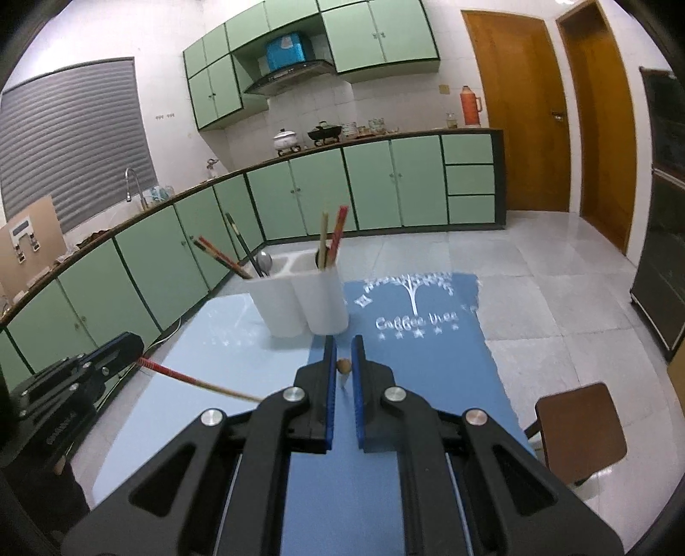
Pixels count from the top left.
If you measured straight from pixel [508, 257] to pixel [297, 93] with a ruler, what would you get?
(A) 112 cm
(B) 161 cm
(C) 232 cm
C
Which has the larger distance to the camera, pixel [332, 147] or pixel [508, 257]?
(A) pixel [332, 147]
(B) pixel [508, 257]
A
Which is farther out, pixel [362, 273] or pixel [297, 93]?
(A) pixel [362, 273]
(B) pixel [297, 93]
B
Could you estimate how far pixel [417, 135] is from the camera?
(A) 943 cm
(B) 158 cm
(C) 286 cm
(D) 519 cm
B
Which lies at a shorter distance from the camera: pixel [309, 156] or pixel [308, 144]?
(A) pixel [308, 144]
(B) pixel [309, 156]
B
